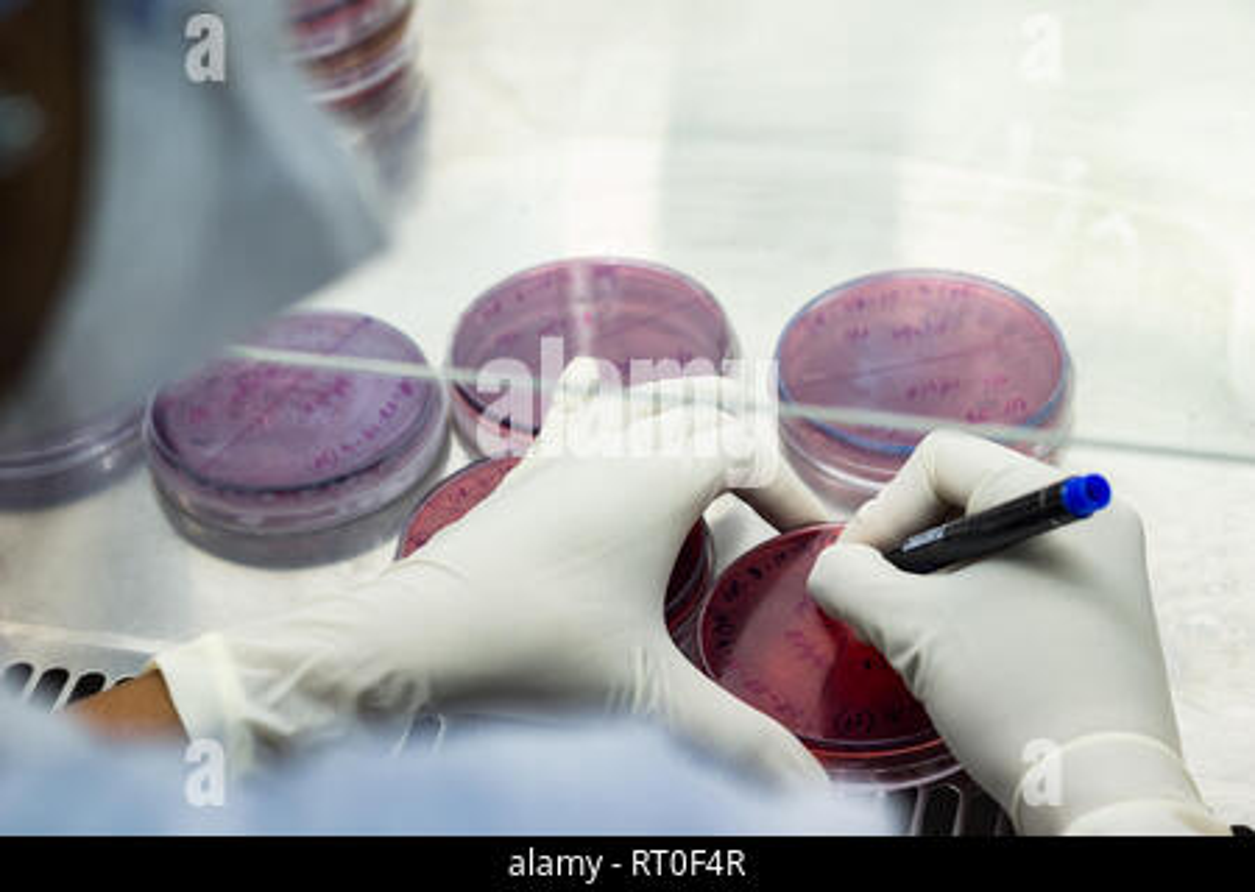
(1) The black marker pen @ <1002, 525> width? Measure in centimetres. Round it. Say it as you would aloud.
Solution: one centimetre
(2) For my depth test, please say which of the petri dish @ <486, 483> and the black marker pen @ <1002, 525> is the farther object.
Solution: the petri dish
(3) Find the distance between the white latex glove @ <525, 595> and the camera. Measure in centimetres. Round it. Say it as you would aloud.
Solution: fifty-nine centimetres
(4) how big is the petri dish @ <486, 483> lengthwise
Measure in centimetres. Round it. Say it as you would aloud.
Solution: nine centimetres
